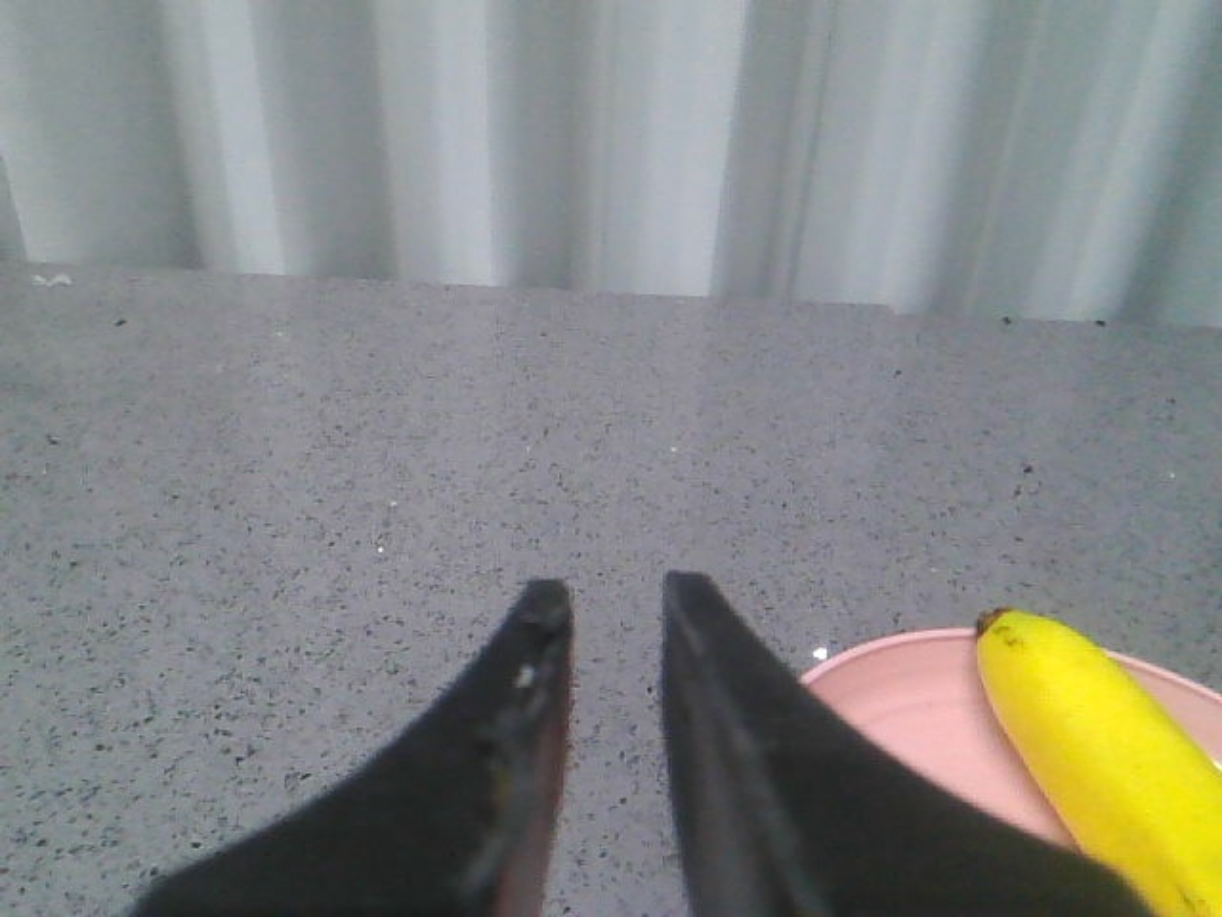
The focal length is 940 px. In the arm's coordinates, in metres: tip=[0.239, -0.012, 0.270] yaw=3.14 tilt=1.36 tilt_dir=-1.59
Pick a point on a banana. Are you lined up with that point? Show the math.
Banana: at (1131, 784)
Where the gripper would land if it went straight down: below the image
Offset right in the image: about 0.153 m
Offset up in the image: about 0.080 m
Image right, in the arm's axes = (cos(yaw), sin(yaw)) = (cos(3.14), sin(3.14)) = (-1.000, 0.002)
Image up, in the arm's axes = (-sin(yaw), cos(yaw)) = (-0.002, -1.000)
Move = offset right * image right + offset up * image up = 0.153 * (-1.000, 0.002) + 0.080 * (-0.002, -1.000) = (-0.153, -0.080) m
Goal = tip + move = (0.239, -0.012) + (-0.153, -0.080) = (0.086, -0.092) m
Distance to move = sqrt((-0.153)^2 + (-0.080)^2) = 0.173 m
Lined up (within 0.02 m)? 0.173 >= 0.02, so no
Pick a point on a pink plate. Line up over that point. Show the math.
Pink plate: at (909, 688)
Where the gripper would land if it went straight down: below the image
Offset right in the image: about 0.120 m
Offset up in the image: about 0.141 m
Image right, in the arm's axes = (cos(yaw), sin(yaw)) = (cos(3.14), sin(3.14)) = (-1.000, 0.002)
Image up, in the arm's axes = (-sin(yaw), cos(yaw)) = (-0.002, -1.000)
Move = offset right * image right + offset up * image up = 0.120 * (-1.000, 0.002) + 0.141 * (-0.002, -1.000) = (-0.120, -0.141) m
Goal = tip + move = (0.239, -0.012) + (-0.120, -0.141) = (0.119, -0.153) m
Distance to move = sqrt((-0.120)^2 + (-0.141)^2) = 0.185 m
Lined up to begin with (within 0.02 m)? 0.185 >= 0.02, so no
